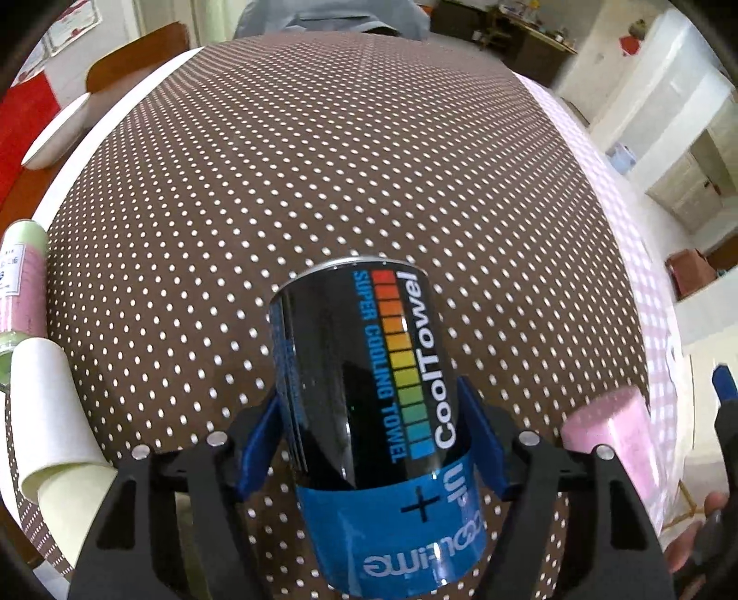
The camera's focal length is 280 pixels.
(1) What's the depth of the brown dotted tablecloth at [322, 161] in this frame?
Solution: The camera is 0.174 m from the brown dotted tablecloth at [322, 161].
(2) Could you estimate how far pixel [425, 457] is from the camera?
Solution: Roughly 0.068 m.
(3) Which is closer to where the photo was taken from, pixel [241, 378] or pixel [502, 145]?
Solution: The closer one is pixel [241, 378].
